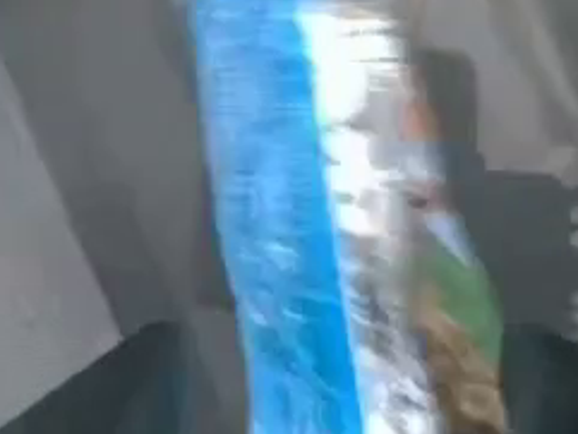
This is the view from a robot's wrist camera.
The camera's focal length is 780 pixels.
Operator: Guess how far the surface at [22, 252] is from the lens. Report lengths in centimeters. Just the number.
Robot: 18.0
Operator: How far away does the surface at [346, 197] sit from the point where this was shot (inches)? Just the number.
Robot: 5.1
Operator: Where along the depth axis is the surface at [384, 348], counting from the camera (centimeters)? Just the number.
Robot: 12.7
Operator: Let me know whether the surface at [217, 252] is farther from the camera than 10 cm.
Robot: yes
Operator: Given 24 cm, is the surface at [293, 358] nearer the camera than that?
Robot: yes
